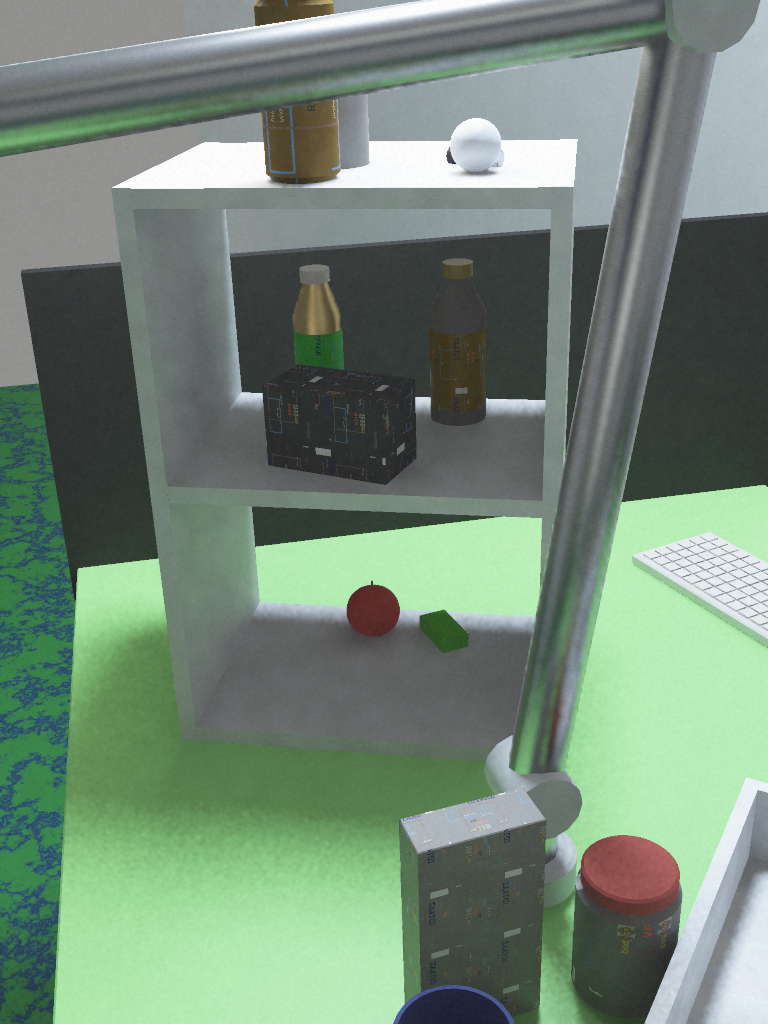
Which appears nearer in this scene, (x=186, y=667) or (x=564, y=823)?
(x=564, y=823)

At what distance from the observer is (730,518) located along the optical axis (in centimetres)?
162.0

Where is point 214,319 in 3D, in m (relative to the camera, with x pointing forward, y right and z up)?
(1.193, -0.173, 0.197)

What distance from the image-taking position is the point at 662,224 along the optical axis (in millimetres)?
761

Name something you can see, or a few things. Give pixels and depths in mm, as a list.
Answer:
- bottle (457,348): 1153 mm

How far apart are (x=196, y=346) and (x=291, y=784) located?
0.434m

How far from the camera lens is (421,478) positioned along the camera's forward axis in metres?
1.071

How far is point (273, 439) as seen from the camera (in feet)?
3.588

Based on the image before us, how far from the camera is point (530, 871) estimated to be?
81.5cm

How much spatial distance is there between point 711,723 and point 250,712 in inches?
18.60

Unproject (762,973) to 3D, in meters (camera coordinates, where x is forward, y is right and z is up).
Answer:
(0.897, 0.290, -0.354)

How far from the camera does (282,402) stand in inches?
42.21

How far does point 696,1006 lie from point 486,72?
2.219 feet

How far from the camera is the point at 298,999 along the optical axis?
89.2 centimetres

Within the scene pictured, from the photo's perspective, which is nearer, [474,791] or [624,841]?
[624,841]

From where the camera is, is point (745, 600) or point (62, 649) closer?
point (745, 600)

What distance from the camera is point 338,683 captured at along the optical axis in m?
1.250

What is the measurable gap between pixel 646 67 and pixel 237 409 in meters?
0.632
